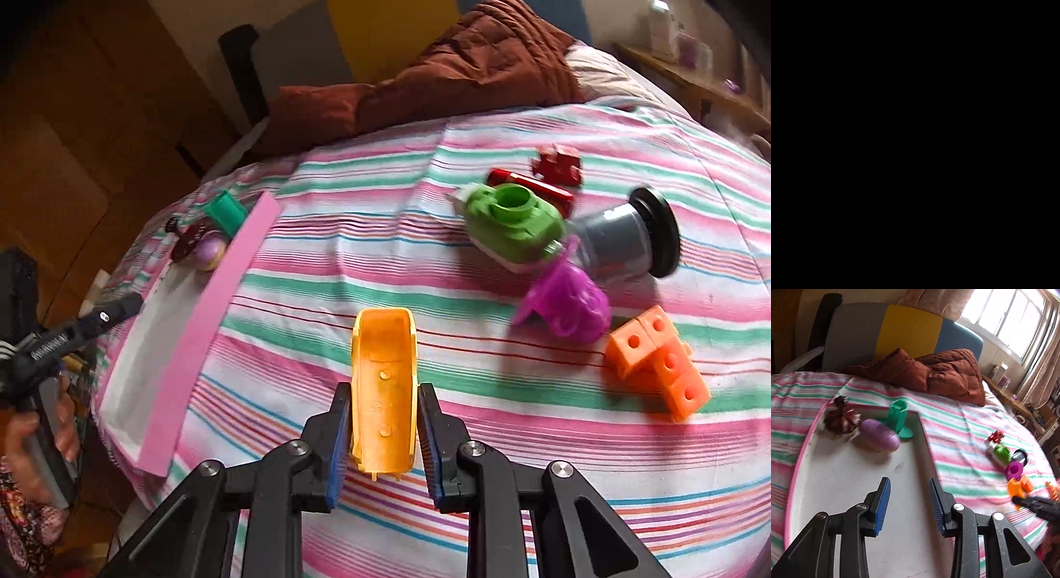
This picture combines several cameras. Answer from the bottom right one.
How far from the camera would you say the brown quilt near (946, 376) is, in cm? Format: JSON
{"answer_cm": 42.3}
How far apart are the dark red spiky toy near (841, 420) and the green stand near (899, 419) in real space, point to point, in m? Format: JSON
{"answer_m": 0.093}
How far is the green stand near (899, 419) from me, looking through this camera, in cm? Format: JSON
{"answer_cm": 22.2}
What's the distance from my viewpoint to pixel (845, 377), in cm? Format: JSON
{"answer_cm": 35.0}
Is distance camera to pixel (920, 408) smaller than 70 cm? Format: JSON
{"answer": true}
